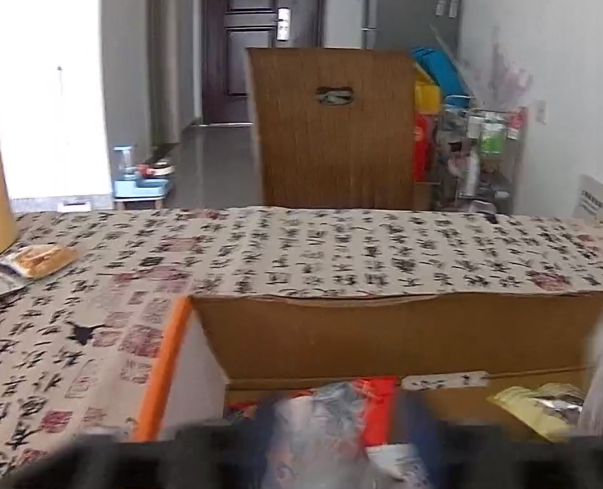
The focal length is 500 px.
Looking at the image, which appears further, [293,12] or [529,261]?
[293,12]

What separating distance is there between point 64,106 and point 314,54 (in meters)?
1.92

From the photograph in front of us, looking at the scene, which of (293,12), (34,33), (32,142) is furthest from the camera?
(293,12)

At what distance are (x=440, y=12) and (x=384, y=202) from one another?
80.55 inches

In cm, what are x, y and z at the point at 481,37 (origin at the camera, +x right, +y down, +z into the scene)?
(90.8, -109.4, 230.7)

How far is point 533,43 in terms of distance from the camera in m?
1.72

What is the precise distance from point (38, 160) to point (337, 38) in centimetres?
288.1

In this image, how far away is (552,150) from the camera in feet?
5.32

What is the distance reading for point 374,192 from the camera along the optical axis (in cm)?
114.0

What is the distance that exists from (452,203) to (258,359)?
1862 mm

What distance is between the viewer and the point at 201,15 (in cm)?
421.3

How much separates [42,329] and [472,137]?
182.4 centimetres

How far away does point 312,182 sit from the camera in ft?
3.59

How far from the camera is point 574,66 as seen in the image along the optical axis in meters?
1.42

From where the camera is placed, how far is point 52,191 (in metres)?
2.61

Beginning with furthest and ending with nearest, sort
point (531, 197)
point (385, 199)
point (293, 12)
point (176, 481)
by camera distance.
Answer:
1. point (293, 12)
2. point (531, 197)
3. point (385, 199)
4. point (176, 481)

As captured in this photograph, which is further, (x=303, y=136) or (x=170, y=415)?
(x=303, y=136)

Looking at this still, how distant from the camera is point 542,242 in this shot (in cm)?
51.7

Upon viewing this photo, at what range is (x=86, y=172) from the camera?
2.58 metres

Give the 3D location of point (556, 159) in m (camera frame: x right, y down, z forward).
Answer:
(0.896, -0.316, 1.581)

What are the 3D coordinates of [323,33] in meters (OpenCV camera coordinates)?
(0.169, -1.948, 4.291)

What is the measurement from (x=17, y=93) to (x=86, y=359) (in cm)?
265.8

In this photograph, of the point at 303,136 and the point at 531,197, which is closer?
the point at 303,136
